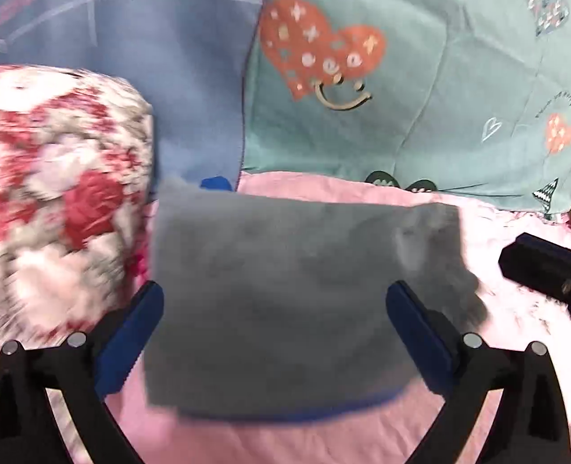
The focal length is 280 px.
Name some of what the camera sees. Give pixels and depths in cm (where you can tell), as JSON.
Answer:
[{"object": "grey pants", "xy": [296, 291]}, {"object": "blue plaid pillow", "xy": [117, 32], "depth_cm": 19.2}, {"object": "pink bedsheet", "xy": [319, 457]}]

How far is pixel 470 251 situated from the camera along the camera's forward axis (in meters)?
0.408

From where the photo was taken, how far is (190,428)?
0.204 metres

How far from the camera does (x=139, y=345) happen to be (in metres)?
0.085

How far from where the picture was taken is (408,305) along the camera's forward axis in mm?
96

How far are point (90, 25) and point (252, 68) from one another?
0.211 metres

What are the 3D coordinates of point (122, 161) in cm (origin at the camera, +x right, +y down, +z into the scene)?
(-15.3, -6.3, 21.9)

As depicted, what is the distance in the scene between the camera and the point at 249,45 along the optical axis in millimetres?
210

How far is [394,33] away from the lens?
0.238 m

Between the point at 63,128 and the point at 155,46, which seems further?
the point at 155,46

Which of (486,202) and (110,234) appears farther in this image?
(486,202)

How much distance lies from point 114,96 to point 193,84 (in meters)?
0.087

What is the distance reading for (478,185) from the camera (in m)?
0.423

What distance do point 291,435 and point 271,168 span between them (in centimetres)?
35.2

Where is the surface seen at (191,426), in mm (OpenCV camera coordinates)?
(-86, 191, 206)

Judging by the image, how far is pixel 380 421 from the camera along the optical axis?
23.8 cm

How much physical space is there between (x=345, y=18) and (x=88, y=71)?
0.993ft

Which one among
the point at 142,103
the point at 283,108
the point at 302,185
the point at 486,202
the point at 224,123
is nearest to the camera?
the point at 142,103
